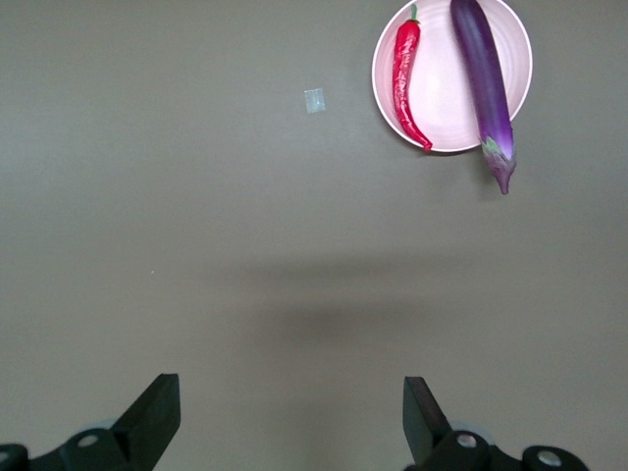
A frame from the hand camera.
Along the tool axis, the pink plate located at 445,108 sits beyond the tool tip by 356 mm.
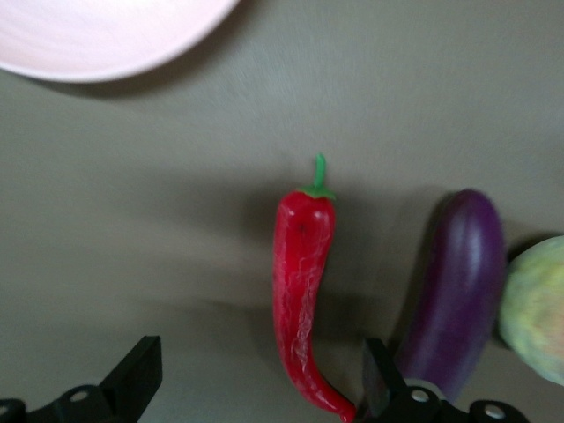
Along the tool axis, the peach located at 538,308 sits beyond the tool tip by 8 mm.
